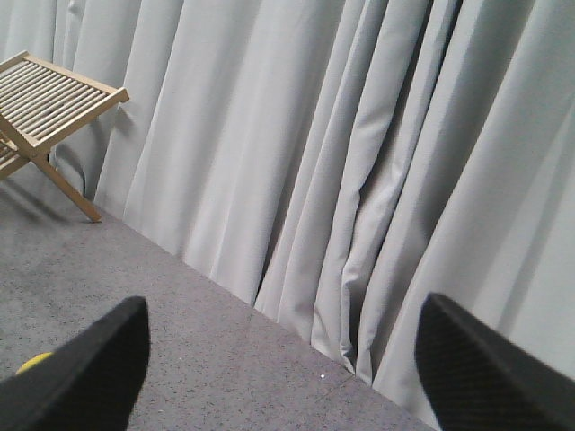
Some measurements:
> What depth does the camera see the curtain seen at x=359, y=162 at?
0.609 meters
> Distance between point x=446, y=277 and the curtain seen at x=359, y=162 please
0.190 meters
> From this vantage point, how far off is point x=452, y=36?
0.554 meters
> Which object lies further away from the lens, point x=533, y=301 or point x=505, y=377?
Point x=533, y=301
